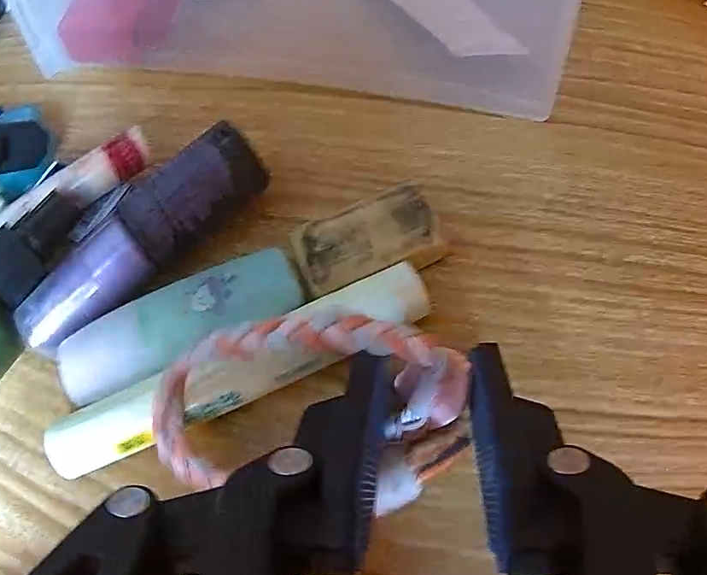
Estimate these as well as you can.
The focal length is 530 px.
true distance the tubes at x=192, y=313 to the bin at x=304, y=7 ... 10.7 centimetres.
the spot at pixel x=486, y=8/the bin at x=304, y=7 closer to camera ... The spot at pixel x=486, y=8.
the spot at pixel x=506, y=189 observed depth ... 15.8 centimetres.
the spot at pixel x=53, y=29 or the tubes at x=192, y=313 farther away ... The spot at pixel x=53, y=29.
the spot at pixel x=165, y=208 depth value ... 13.8 centimetres.
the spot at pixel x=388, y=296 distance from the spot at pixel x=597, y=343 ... 5.7 centimetres.
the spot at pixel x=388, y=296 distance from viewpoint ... 12.9 centimetres.
